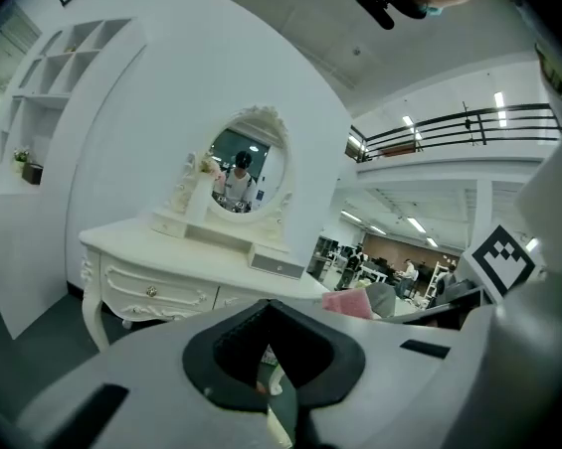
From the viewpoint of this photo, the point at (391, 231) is 5.1 m away.
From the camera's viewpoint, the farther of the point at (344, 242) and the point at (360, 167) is the point at (344, 242).
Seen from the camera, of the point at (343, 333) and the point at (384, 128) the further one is the point at (384, 128).
